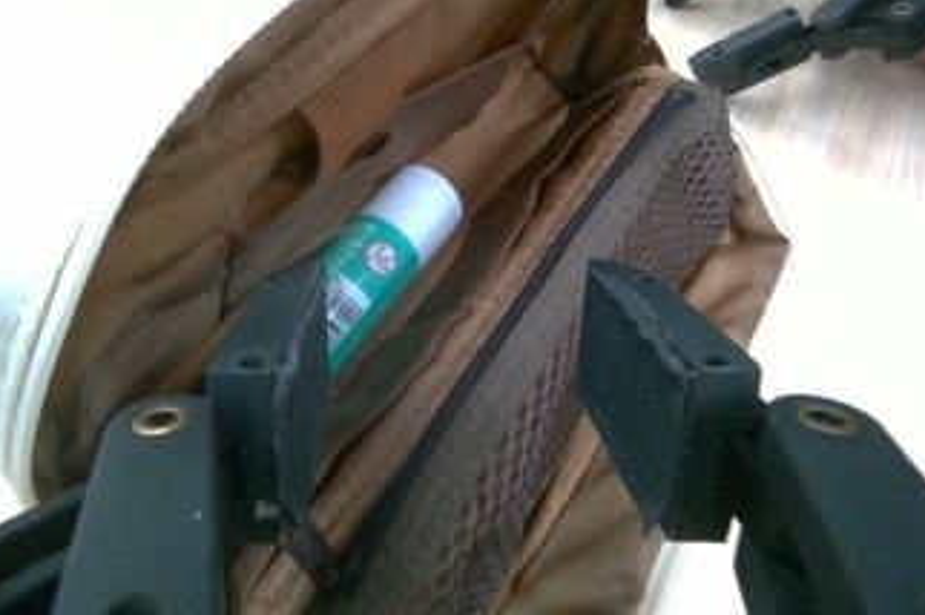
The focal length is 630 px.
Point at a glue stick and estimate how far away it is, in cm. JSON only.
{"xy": [389, 242], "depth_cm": 17.2}
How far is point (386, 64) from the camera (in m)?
0.114
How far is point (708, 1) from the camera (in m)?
0.306
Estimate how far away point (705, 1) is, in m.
0.306
